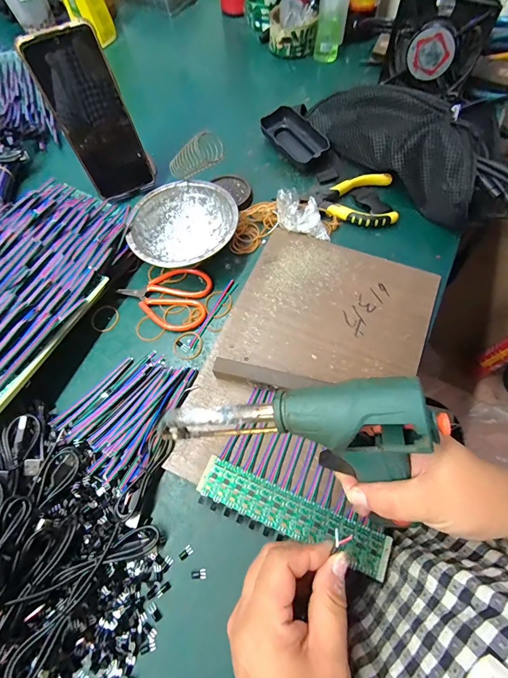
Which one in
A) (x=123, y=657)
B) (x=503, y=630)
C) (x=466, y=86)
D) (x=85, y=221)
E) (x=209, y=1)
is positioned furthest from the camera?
(x=209, y=1)

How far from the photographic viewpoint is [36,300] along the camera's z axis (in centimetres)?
33.8

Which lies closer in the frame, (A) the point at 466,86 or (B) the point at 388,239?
(B) the point at 388,239

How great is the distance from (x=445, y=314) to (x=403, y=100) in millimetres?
753

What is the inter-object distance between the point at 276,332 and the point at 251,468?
139 millimetres

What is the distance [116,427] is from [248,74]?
2.569 feet

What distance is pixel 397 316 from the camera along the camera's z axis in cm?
35.1

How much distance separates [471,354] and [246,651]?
106.7 centimetres

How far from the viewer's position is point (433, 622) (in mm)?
209

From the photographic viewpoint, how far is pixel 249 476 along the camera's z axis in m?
0.294

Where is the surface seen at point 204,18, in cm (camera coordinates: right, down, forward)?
(-10.2, -66.0, 67.8)

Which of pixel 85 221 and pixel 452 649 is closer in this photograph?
pixel 452 649

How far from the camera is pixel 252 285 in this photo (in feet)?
1.246

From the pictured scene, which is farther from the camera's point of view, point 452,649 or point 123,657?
point 123,657

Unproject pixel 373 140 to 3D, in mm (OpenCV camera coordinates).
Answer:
(151, -251, 414)

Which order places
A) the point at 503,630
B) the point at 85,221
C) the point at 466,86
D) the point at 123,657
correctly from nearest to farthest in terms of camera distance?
the point at 503,630
the point at 123,657
the point at 85,221
the point at 466,86

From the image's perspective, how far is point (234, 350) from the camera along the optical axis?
0.346m

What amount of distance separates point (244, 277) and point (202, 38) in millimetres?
655

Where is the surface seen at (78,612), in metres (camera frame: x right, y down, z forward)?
(-0.138, 0.215, 0.258)

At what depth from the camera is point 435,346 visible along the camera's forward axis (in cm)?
104.0

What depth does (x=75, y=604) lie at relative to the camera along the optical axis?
26.0cm

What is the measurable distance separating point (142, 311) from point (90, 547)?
0.759ft

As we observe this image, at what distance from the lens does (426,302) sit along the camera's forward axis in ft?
1.163
